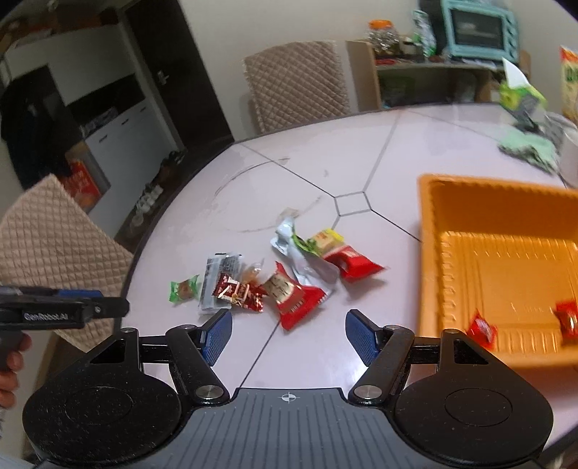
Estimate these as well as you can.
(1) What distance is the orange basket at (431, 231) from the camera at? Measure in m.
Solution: 0.214 metres
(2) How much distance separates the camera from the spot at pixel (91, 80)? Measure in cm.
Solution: 157.9 centimetres
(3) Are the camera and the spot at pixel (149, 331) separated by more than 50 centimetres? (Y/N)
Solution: N
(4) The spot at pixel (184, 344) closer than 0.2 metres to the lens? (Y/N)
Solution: Y
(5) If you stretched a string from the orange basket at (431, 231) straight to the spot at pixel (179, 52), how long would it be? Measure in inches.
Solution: 125.4 inches
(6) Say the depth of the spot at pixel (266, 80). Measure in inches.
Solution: 41.1 inches
